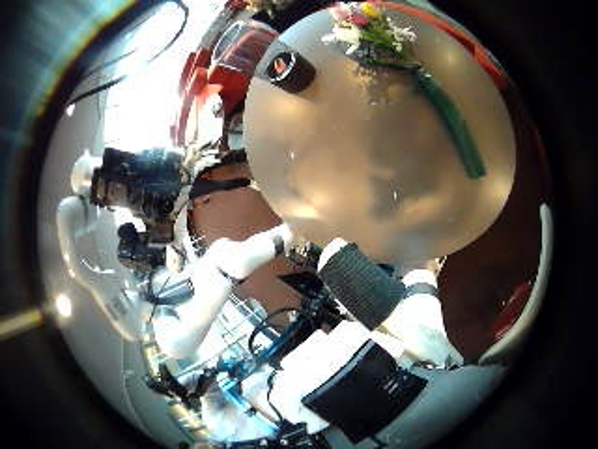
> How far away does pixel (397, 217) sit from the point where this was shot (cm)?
27.6 centimeters
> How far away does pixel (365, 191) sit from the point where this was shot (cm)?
31.1 centimeters
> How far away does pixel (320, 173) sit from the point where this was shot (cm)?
37.5 centimeters
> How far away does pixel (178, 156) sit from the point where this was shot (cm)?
15.2 centimeters
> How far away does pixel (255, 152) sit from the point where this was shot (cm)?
51.7 centimeters
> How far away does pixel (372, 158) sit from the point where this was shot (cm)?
28.0 centimeters
